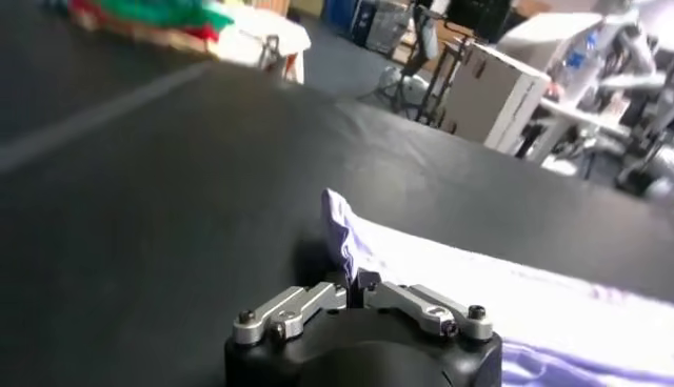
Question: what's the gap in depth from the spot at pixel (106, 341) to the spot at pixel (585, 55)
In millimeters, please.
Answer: 1113

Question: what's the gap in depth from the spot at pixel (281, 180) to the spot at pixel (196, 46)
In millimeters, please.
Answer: 235

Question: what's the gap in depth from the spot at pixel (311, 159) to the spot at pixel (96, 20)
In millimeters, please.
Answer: 153

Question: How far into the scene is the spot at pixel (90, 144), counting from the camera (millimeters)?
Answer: 294

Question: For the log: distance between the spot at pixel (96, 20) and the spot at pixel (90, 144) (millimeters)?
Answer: 379

